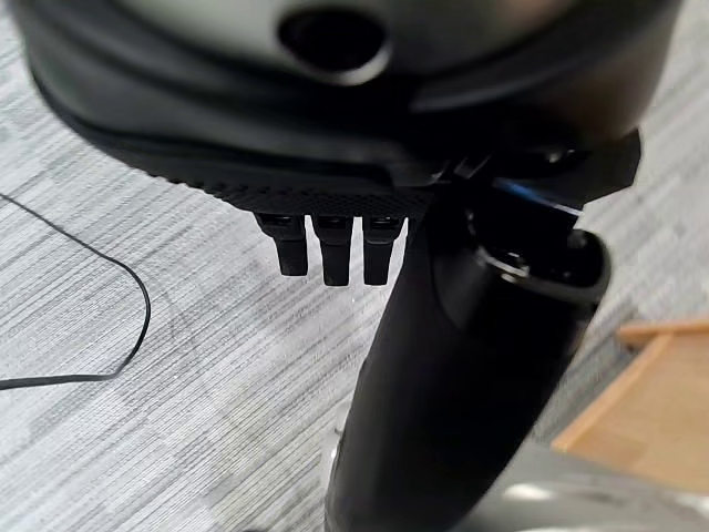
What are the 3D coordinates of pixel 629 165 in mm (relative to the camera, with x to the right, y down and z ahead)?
(51, -22, 66)

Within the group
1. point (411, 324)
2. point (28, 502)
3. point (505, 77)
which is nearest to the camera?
point (505, 77)

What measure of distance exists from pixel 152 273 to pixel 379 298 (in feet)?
1.307

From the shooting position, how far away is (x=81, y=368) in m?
0.563

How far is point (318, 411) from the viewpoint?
567 millimetres

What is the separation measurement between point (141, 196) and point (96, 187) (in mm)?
81

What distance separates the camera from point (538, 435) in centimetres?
56.6

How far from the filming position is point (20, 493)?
542mm

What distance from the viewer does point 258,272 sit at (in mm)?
594

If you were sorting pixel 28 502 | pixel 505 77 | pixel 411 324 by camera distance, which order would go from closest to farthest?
pixel 505 77 < pixel 411 324 < pixel 28 502

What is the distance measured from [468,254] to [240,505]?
65.0 cm

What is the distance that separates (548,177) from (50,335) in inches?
30.51

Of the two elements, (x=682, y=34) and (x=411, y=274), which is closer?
(x=411, y=274)

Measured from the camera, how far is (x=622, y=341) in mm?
589

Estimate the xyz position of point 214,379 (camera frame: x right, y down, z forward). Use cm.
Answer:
(-26.7, 17.2, 57.6)

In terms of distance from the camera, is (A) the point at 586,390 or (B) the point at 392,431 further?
(A) the point at 586,390

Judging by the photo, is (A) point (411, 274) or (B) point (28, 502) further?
(B) point (28, 502)

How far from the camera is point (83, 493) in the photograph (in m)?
0.546

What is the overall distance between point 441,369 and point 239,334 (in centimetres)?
56.3

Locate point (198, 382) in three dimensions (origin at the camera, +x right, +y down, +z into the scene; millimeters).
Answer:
(-293, 178, 575)

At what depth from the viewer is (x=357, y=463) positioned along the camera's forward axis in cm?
10.7

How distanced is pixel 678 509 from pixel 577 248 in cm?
16.0

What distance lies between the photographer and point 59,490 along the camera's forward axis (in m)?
0.546
